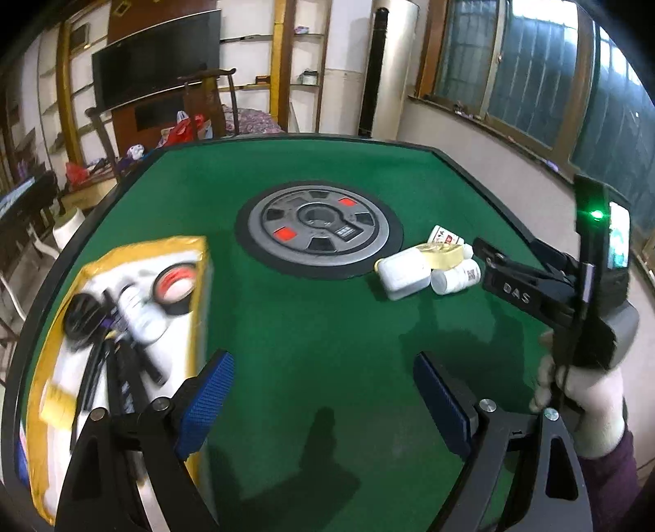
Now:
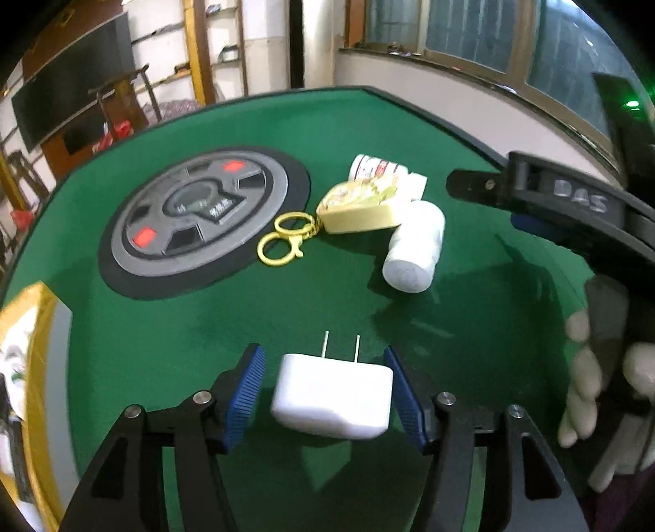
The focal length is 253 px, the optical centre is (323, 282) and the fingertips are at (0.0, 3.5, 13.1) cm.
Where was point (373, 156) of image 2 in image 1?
[445, 228]
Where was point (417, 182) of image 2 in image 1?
[469, 250]
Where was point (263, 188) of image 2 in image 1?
[373, 227]
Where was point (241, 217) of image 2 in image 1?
[360, 242]
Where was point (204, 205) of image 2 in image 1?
[329, 225]
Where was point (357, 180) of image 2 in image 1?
[434, 242]
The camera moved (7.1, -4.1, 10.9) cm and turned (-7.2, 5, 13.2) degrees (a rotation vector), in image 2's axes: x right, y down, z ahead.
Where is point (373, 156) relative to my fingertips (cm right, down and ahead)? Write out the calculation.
Same point in image 1: (445, 228)
Lens distortion: too large to triangulate
Depth by eye ≈ 26.8 cm
Right of the camera ≈ 6.0 cm
Down from the camera ≈ -14.8 cm
Offset = (right, down, depth) - fingertips = (6.0, -14.8, 26.8) - (0.0, 3.5, 13.1) = (6.0, -18.3, 13.7) cm
Between the fingers? no
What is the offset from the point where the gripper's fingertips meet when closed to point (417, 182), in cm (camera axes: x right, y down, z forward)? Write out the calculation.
Same point in image 1: (469, 250)
Lens distortion: too large to triangulate
Depth by eye ≈ 18.1 cm
Right of the camera ≈ 7.6 cm
Down from the camera ≈ -8.0 cm
Offset = (right, down, depth) - fingertips = (7.6, -8.0, 18.1) - (0.0, 3.5, 13.1) = (7.6, -11.5, 5.0) cm
Between the fingers? no
